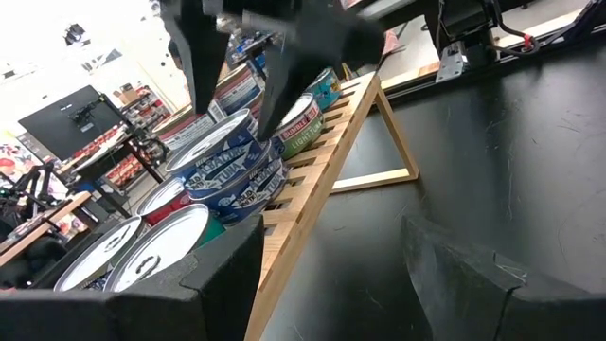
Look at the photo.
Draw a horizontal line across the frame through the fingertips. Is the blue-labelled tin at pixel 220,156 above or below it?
Above
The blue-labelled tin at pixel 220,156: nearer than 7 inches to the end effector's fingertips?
Yes
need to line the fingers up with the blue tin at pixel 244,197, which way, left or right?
Left
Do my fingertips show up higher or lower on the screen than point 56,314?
Higher
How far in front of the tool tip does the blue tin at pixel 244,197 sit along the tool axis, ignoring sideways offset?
Approximately 4.7 inches
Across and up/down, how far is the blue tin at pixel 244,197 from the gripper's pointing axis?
2.3 inches left and 1.7 inches down
